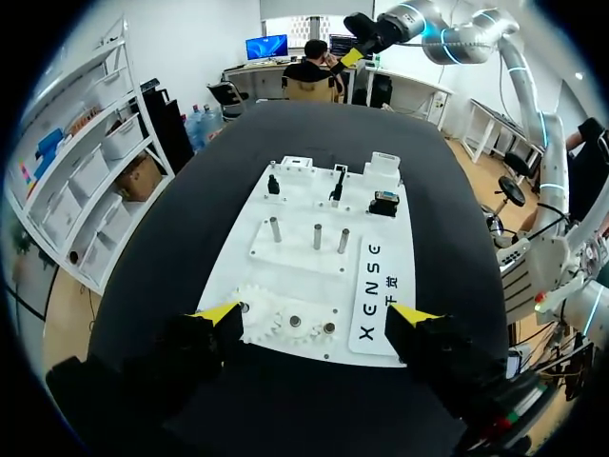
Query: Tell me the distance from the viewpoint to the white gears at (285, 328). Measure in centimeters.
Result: 18.7 centimeters
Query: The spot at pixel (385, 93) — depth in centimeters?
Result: 197.8 centimeters
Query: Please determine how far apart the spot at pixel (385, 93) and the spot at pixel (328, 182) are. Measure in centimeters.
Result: 251.5 centimeters
